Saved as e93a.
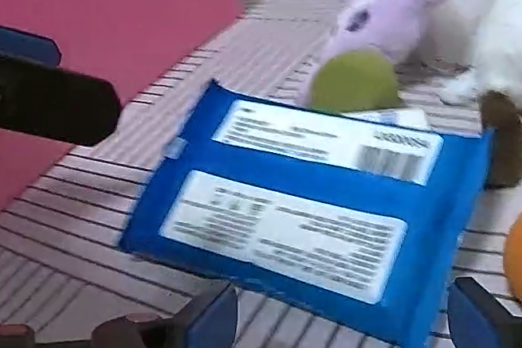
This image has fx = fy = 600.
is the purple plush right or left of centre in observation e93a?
right
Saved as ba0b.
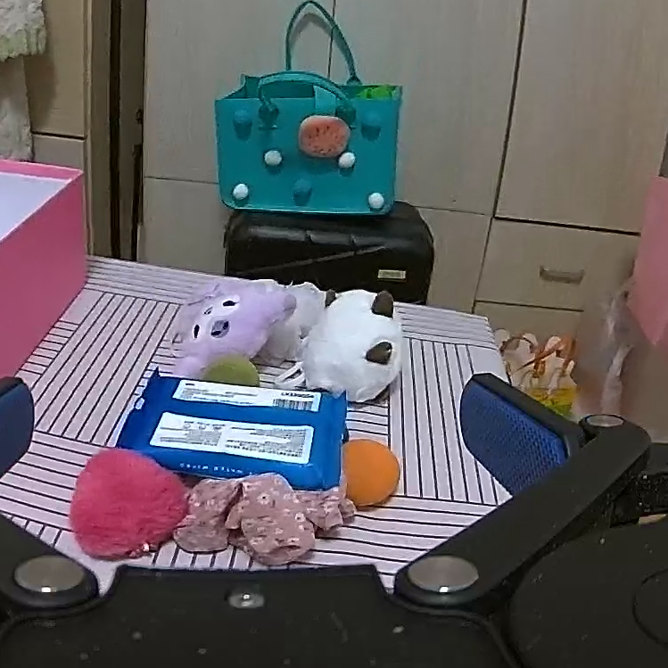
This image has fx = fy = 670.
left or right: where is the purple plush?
left
